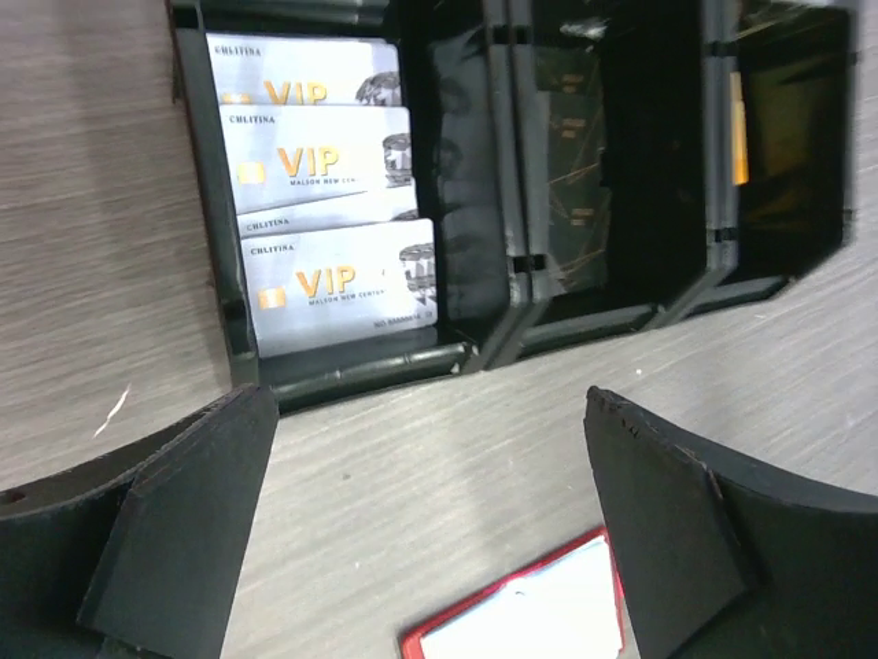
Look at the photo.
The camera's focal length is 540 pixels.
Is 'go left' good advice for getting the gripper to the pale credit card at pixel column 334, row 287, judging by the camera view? yes
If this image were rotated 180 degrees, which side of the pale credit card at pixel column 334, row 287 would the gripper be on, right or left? left
